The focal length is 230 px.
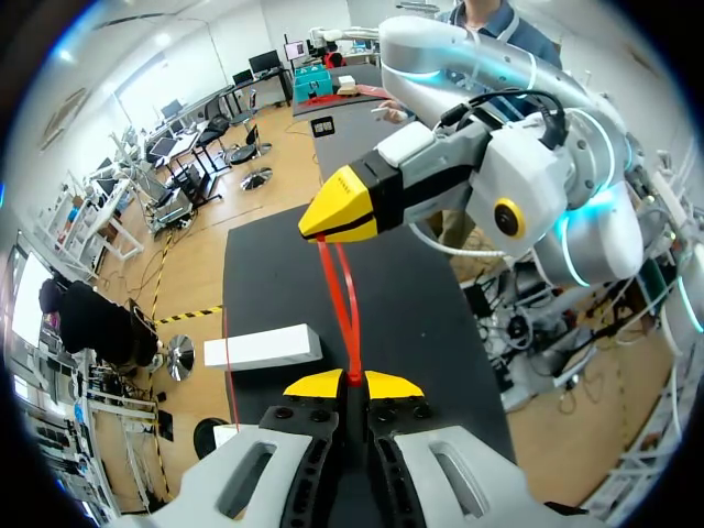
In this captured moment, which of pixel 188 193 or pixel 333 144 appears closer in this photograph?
pixel 333 144

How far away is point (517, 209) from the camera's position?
11.4cm

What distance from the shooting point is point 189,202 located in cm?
203.2

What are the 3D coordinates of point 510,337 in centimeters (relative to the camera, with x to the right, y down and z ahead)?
(86.9, 36.9, 107.5)

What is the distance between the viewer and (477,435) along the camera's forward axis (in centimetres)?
39.8

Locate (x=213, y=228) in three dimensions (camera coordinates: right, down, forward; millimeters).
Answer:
(-1403, -428, 1945)

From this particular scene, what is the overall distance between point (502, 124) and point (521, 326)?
1272 millimetres

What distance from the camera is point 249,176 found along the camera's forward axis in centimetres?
220.7

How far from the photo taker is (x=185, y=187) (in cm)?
194.6

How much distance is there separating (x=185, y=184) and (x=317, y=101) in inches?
68.06

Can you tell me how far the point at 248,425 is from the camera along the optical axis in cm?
45.7

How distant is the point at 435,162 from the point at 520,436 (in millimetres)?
1595

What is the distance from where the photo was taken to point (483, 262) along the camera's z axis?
4.861 feet

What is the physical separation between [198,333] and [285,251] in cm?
132.3

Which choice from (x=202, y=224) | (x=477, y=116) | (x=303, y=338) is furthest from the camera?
(x=202, y=224)

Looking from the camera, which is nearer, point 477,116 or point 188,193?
point 477,116

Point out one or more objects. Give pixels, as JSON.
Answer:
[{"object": "red tape", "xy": [333, 288]}]

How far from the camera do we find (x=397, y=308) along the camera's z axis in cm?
58.3
